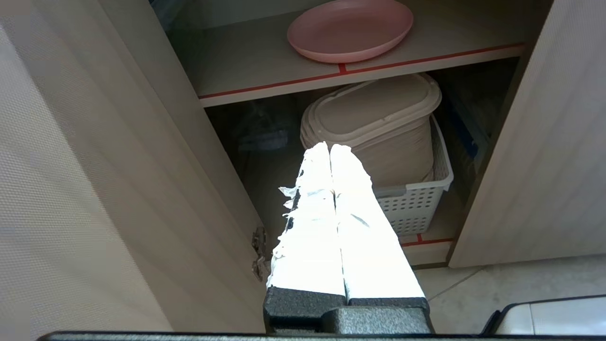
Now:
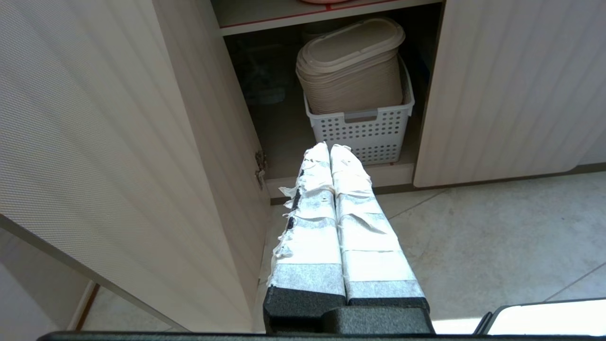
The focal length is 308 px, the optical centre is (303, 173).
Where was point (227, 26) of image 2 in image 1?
[209, 96]
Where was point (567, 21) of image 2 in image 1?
out of view
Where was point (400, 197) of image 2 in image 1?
[430, 274]
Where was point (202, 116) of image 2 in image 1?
[169, 248]
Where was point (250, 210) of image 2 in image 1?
[246, 322]
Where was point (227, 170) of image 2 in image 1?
[211, 295]
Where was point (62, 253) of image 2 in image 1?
out of view
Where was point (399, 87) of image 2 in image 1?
[431, 152]
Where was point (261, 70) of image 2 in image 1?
[260, 111]
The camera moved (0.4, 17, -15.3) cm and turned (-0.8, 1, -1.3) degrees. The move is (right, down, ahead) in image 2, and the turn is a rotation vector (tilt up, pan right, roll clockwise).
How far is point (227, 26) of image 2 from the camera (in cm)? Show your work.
Match in image 1: (209, 96)
Lens distortion: small
Corrected for the turn = (209, 96) rotated by (0.8, -1, 1.3) degrees = (205, 89)
Parallax in y = 89 - 26 = 63 px
Pixels from centre = 89 - 173 = -84 px
Depth = (focal length * move down - pixels from centre * move ahead) / parallax = (308 * 17 - (-84) * (-15.3)) / 63 = (5236 - 1285.2) / 63 = 3950.8 / 63 = 62.7 cm
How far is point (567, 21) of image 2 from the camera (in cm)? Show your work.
Match in image 1: out of view, so can't triangulate
Depth: about 50.6 cm
